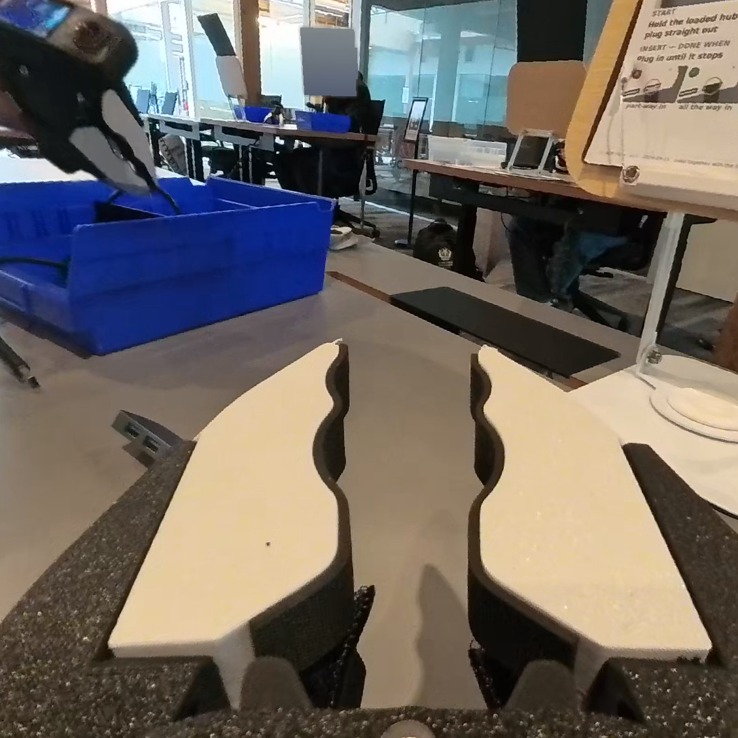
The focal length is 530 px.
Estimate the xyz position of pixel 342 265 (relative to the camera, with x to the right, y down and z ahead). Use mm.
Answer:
(-34, -142, 743)

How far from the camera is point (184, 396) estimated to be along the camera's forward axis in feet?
1.255

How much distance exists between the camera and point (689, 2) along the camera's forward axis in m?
0.357

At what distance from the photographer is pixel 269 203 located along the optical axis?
2.111 feet

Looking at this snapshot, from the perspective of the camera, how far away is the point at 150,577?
0.231 ft

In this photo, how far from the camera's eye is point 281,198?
63.5 centimetres

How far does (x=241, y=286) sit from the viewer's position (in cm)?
52.2

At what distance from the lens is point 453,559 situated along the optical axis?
9.71 inches

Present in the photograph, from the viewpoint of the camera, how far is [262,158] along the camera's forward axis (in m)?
4.254

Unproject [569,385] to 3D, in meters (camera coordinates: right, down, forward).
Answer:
(0.173, 0.014, 0.438)

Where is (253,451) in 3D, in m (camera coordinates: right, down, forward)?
(-0.019, 0.014, 0.092)

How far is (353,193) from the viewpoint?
12.550ft

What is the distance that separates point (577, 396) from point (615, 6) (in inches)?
11.65
